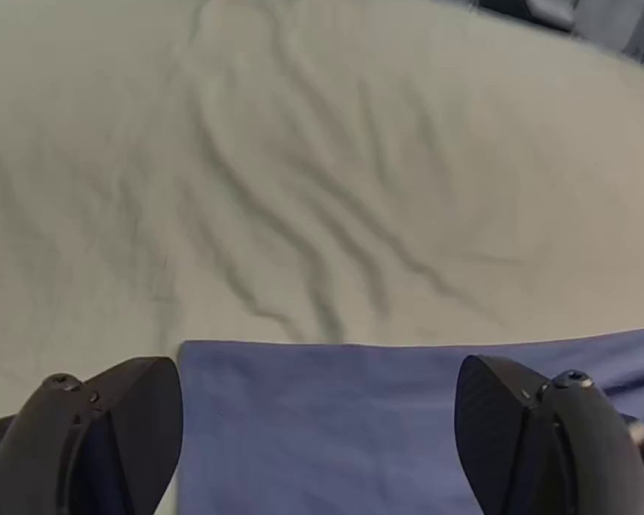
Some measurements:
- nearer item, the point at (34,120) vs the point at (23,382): The point at (23,382)
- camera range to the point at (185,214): 278 mm
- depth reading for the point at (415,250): 299 mm
